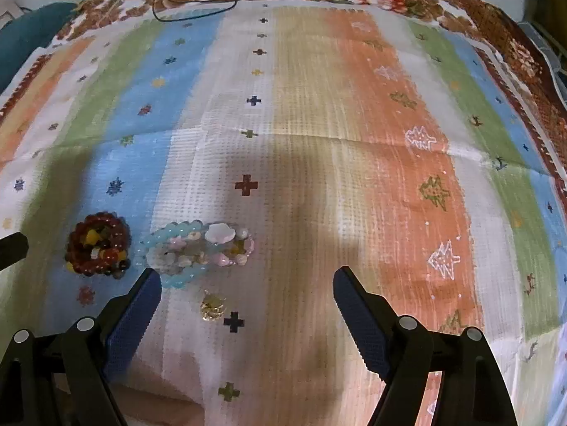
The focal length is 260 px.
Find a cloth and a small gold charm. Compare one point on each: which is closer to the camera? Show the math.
Cloth: pixel (396, 155), depth ≈ 22.8 cm
Small gold charm: pixel (213, 307), depth ≈ 18.3 cm
Compare the depths: 18.3 < 22.8
Answer: small gold charm
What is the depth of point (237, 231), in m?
0.21
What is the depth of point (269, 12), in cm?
39.9
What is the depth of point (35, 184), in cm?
25.6
